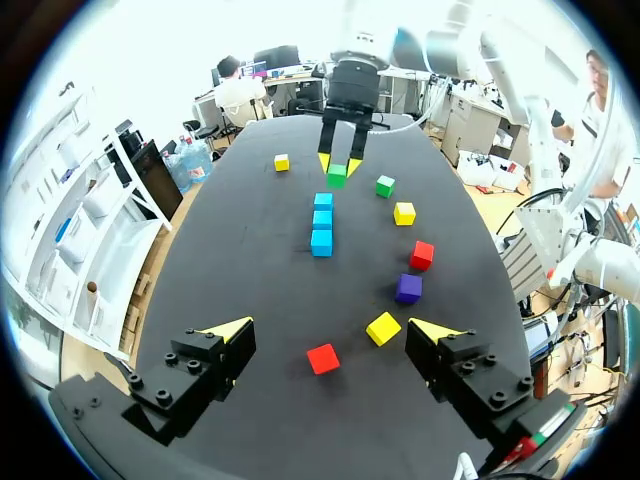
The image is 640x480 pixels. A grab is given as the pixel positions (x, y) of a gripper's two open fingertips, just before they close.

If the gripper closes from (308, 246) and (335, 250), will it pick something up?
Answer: Yes

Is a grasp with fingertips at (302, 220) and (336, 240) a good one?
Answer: No

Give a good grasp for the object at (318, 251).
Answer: [[306, 246], [337, 246]]

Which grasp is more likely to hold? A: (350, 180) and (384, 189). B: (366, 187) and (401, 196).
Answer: B

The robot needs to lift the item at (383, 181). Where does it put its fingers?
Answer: [[373, 186], [396, 194]]

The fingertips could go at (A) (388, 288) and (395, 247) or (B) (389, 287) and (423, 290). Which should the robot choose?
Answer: B

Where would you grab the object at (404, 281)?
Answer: [[388, 288], [423, 294]]

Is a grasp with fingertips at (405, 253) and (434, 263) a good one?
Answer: Yes

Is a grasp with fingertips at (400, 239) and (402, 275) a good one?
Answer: No

